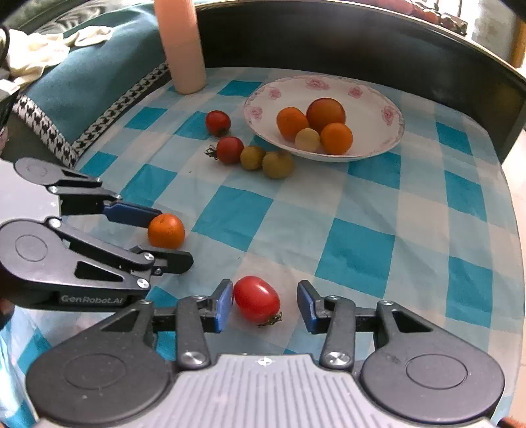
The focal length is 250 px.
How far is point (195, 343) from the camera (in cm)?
6.4
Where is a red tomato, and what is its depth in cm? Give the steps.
Pixel: (256, 300)
Endpoints: (240, 278), (270, 319)
Span in the image = √((270 - 240)² + (319 - 278)²) = 51 px
Real span ≈ 2.9 cm
Distance from the camera = focal length × real span / span in the image = 250 × 2.9 / 51 = 14.2 cm
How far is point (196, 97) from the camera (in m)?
0.34
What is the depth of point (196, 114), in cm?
31.4
